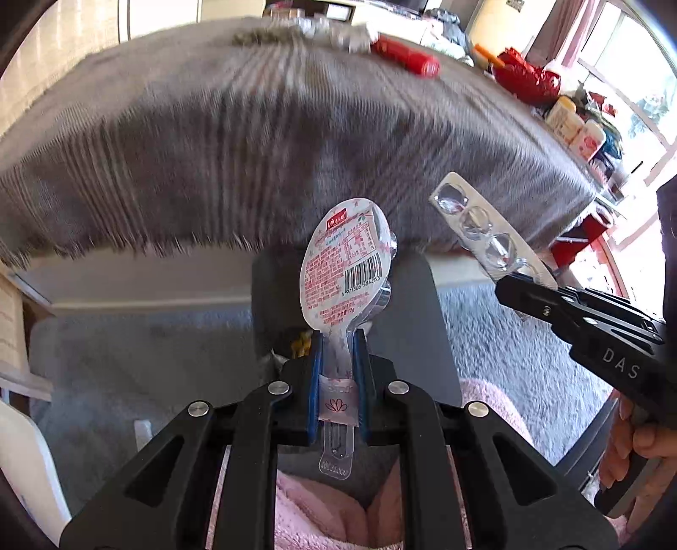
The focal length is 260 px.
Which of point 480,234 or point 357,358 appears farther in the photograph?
point 480,234

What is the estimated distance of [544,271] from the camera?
4.70 inches

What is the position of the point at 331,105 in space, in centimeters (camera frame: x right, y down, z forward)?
(-0.5, -10.2, 13.6)

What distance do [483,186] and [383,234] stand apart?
0.581 feet

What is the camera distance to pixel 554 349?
22.30 inches

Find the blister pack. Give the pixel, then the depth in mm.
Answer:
[487, 232], 150 mm

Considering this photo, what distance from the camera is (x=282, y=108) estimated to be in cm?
13.0

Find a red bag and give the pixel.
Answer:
(529,78)

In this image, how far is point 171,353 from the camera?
0.368 m

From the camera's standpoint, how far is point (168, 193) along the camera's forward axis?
160mm

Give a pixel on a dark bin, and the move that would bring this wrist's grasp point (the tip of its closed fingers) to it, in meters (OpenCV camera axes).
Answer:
(423, 330), offset (0.085, 0.022, 0.117)

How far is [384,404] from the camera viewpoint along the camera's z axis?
0.241 feet

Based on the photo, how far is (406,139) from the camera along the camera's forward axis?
0.164 m

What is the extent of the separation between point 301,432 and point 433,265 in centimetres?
47.8

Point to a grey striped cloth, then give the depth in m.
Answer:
(254,148), 0.149 m

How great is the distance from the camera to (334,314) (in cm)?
11.2

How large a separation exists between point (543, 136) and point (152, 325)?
737mm

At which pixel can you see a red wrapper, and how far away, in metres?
(405, 55), 0.203 metres

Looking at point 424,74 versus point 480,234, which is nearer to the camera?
point 480,234

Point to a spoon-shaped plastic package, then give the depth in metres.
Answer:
[345,258], 0.117 metres

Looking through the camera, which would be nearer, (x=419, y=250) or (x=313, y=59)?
(x=313, y=59)

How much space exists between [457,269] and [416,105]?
0.437m

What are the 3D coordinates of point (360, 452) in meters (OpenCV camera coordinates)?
(0.035, 0.295, 0.356)
